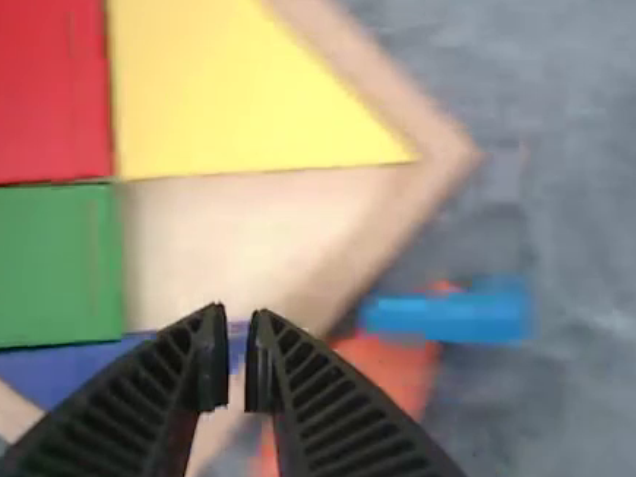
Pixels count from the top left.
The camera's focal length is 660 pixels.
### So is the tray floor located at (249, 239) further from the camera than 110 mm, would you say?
yes

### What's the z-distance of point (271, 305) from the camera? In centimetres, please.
16.3

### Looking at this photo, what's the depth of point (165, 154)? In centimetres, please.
14.6

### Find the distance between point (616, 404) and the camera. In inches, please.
7.4

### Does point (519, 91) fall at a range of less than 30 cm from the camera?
yes

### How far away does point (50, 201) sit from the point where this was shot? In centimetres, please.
14.3

